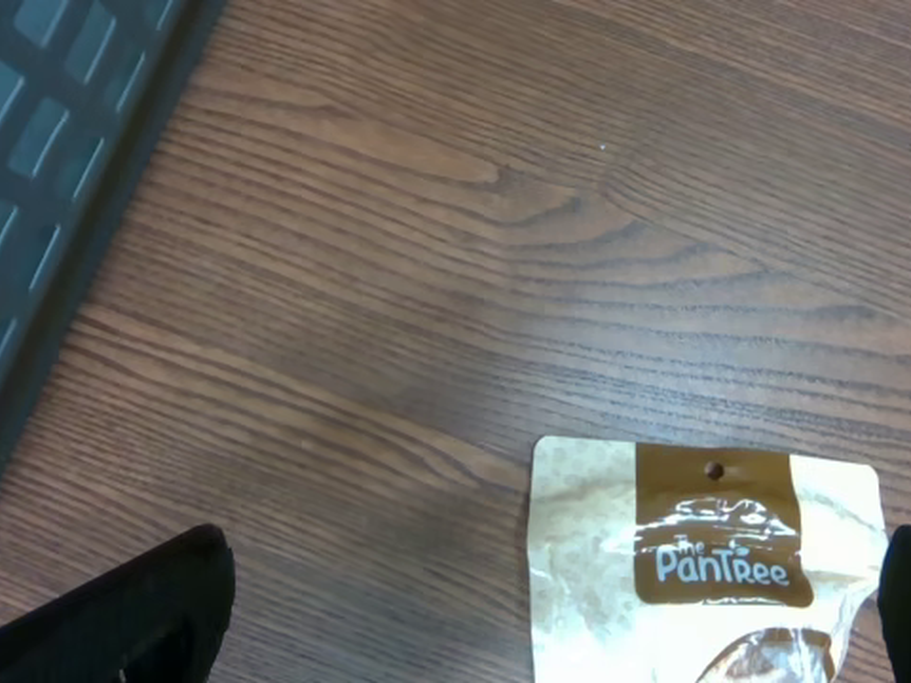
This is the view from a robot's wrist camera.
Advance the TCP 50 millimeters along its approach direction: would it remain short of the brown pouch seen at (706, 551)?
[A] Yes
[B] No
A
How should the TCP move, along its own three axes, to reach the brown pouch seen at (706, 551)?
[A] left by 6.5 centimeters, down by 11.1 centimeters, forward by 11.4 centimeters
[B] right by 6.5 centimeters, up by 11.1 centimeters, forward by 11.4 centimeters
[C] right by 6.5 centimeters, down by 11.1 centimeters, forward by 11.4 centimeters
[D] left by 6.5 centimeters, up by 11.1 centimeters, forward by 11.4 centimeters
C
